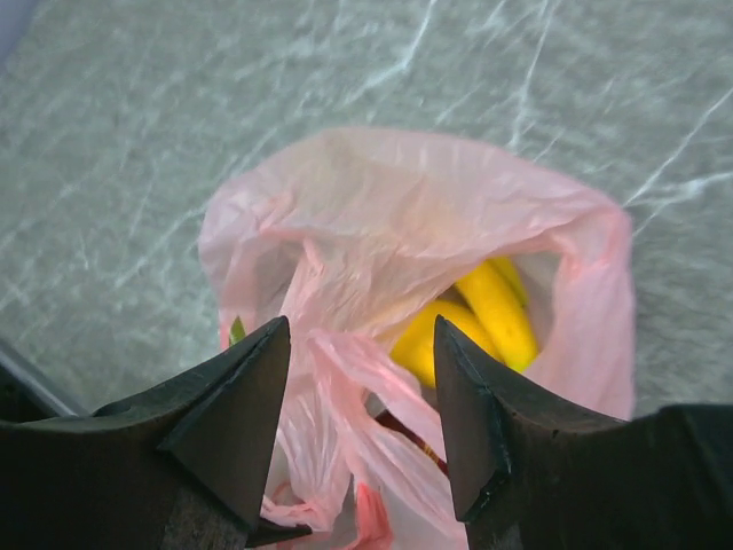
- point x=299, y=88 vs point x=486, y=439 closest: Point x=486, y=439
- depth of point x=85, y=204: 48 centimeters
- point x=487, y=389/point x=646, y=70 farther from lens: Point x=646, y=70
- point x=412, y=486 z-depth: 25 centimeters
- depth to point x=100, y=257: 47 centimeters
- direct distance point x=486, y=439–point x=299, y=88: 43 centimeters
